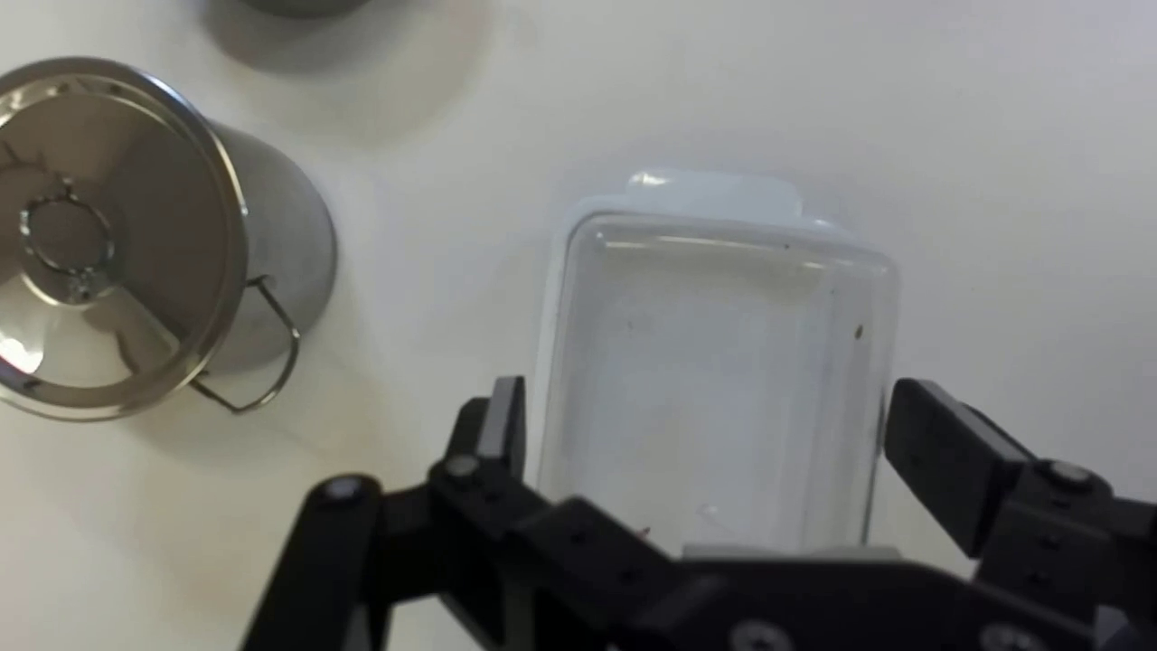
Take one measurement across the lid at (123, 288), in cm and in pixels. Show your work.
Physical size ≈ 9.7 cm
Edges: (123, 65), (123, 414)
Size in the image = 414 - 65 = 349 px
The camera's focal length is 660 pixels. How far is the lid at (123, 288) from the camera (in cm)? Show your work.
Distance = focal length · physical size / size in the image = 660 · 9.7 / 349 = 18.3 cm
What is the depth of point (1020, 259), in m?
0.24
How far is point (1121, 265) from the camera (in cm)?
23.3
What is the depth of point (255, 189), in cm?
19.6
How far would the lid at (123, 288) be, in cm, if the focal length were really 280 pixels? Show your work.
Distance = focal length · physical size / size in the image = 280 · 9.7 / 349 = 7.8 cm
